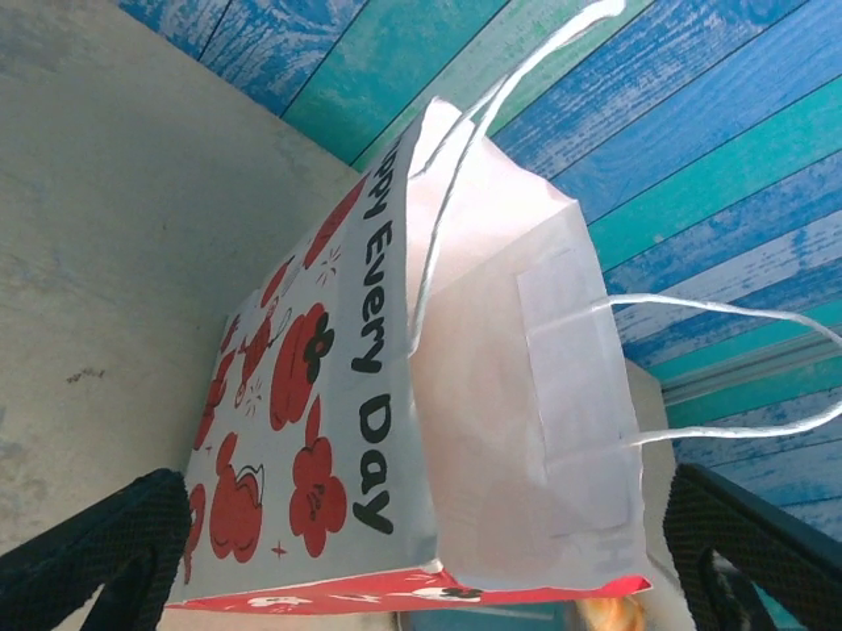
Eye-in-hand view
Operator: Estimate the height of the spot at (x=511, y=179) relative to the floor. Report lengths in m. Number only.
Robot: 0.256
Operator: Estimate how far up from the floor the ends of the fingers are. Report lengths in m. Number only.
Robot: 0.300
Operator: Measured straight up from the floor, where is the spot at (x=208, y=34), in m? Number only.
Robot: 0.020
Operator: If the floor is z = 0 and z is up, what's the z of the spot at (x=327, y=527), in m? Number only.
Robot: 0.210
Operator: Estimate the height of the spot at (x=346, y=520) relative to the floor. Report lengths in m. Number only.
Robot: 0.223
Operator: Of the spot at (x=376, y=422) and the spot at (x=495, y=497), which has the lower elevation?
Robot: spot at (x=495, y=497)
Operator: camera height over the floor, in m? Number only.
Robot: 0.374
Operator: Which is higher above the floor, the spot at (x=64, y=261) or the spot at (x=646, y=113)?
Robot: spot at (x=646, y=113)
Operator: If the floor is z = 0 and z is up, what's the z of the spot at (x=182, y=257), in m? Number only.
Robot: 0.000
